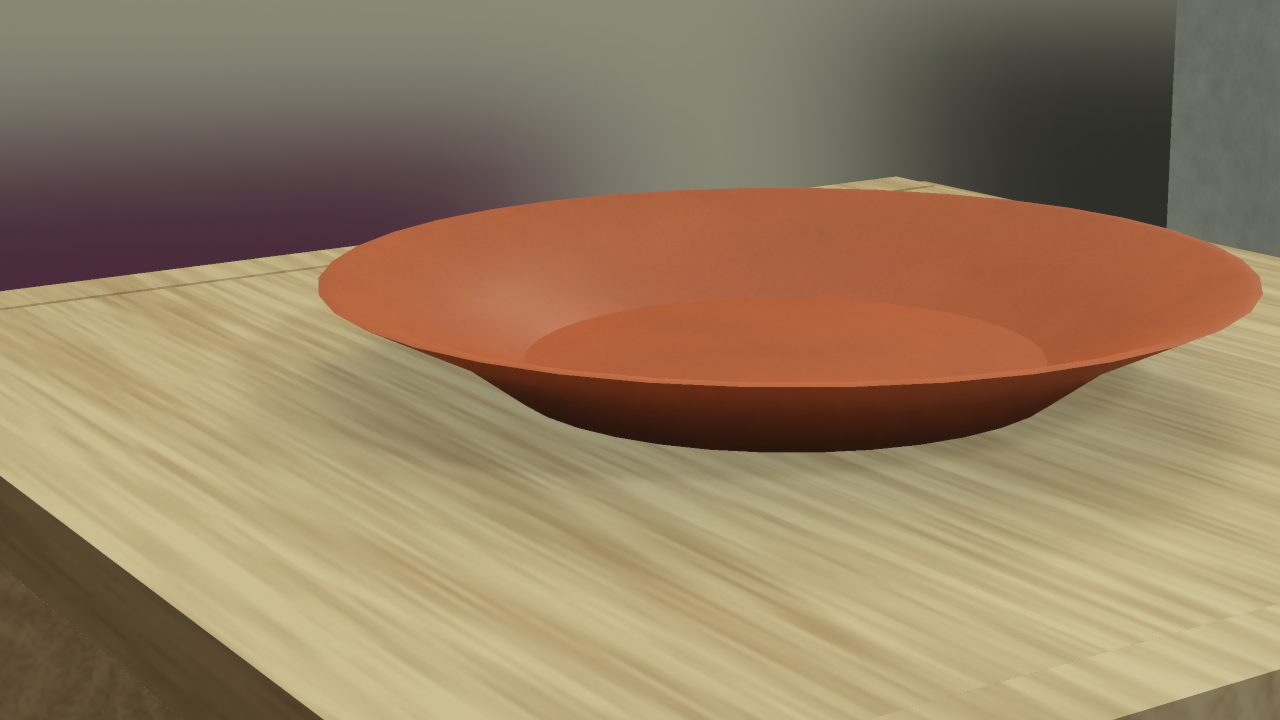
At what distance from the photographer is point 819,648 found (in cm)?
31.8

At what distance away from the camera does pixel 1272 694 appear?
1.009 feet

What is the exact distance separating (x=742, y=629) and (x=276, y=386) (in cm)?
15.9

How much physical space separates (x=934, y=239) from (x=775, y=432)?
132 millimetres

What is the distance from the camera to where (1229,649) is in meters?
0.314

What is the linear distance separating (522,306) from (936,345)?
8.6 centimetres

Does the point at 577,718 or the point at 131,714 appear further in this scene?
the point at 131,714

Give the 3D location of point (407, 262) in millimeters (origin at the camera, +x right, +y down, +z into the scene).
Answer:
(-48, -20, 481)

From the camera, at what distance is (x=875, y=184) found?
2.184 ft

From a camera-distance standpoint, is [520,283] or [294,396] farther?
[520,283]

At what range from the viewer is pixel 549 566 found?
0.351 metres

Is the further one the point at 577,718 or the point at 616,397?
the point at 616,397

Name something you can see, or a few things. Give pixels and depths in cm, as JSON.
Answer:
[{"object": "plate", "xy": [789, 310], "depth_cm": 49.7}]

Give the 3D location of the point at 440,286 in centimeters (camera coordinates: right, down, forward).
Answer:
(-4.1, -1.5, 47.8)

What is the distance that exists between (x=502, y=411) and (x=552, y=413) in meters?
0.016

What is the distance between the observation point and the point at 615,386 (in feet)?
1.247

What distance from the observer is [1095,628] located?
324mm

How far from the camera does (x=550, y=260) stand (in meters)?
0.507
